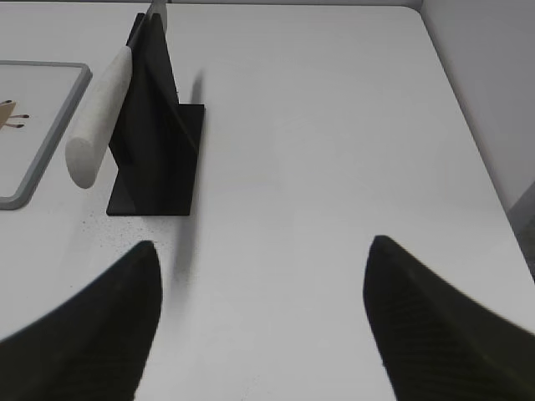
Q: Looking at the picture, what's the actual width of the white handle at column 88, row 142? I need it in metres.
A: About 0.022 m, judging by the image.
